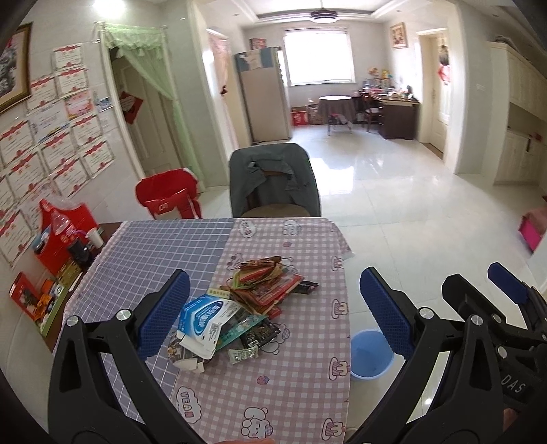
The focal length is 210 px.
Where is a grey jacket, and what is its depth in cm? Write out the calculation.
Pixel: (295, 187)
Endpoints: (230, 181), (315, 179)
Size in the image = √((315 − 230)² + (181 − 179)²) = 85 px
Physical size ≈ 51.4 cm
Depth = focal length × physical size ÷ size in the image = 210 × 51.4 ÷ 85 = 127.0 cm
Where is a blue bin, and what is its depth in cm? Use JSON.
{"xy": [373, 356], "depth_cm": 76.4}
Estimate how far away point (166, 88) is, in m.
1.70
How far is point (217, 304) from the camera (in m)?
0.46
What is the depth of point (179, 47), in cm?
158.3
